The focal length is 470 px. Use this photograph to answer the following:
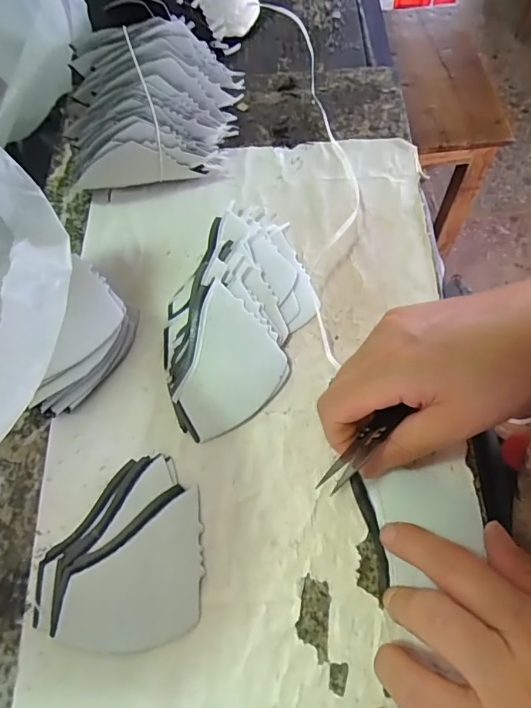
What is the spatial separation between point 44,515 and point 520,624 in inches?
9.70

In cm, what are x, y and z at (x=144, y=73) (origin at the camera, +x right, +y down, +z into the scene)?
(-8.1, -18.8, 31.7)

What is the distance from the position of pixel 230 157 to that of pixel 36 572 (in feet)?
1.061

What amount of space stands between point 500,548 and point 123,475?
0.209 meters

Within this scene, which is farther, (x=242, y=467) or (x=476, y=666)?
(x=242, y=467)

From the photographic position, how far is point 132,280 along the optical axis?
33.8cm

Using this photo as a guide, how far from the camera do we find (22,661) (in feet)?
0.799

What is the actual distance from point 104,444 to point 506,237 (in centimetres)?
124.9

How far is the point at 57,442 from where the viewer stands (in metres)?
0.291

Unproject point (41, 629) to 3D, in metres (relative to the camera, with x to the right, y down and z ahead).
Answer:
(-0.118, 0.145, 0.248)

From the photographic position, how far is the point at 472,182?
79.3 centimetres

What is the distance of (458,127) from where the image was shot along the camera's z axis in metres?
0.715

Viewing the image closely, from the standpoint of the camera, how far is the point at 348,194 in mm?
360

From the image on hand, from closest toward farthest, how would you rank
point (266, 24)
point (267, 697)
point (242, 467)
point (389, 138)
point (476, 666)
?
point (476, 666), point (267, 697), point (242, 467), point (389, 138), point (266, 24)

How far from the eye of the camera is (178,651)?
239 mm

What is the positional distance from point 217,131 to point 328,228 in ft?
0.370

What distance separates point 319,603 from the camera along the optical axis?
248 millimetres

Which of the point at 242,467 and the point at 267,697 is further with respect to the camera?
the point at 242,467

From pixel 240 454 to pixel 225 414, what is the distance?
0.084ft

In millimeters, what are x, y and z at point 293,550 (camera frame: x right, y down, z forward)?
(16, 108, 260)

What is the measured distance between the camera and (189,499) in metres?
0.271

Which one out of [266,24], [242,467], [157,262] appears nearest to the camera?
[242,467]

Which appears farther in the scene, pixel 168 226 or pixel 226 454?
pixel 168 226
